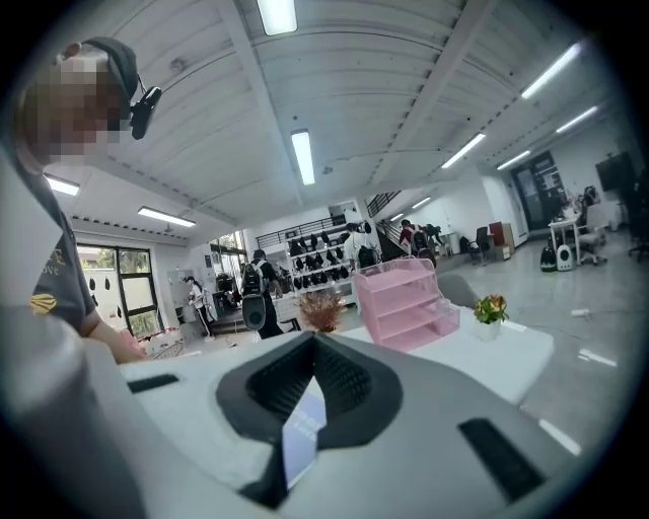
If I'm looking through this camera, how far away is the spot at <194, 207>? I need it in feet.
About 7.6ft.
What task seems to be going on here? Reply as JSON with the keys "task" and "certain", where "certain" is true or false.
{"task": "holding a flat card-like item in the gripper near a tiered desk organizer, perhaps to put it away", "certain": false}
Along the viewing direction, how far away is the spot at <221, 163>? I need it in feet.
About 5.8ft.
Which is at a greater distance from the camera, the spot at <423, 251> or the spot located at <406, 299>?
The spot at <423, 251>.
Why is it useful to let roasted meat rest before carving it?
Resting helps the meat hold on to its juices, so less runs out when it is cut.
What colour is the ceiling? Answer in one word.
White
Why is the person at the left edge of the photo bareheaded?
They aren't bareheaded; they are wearing a dark cap or similar headwear.
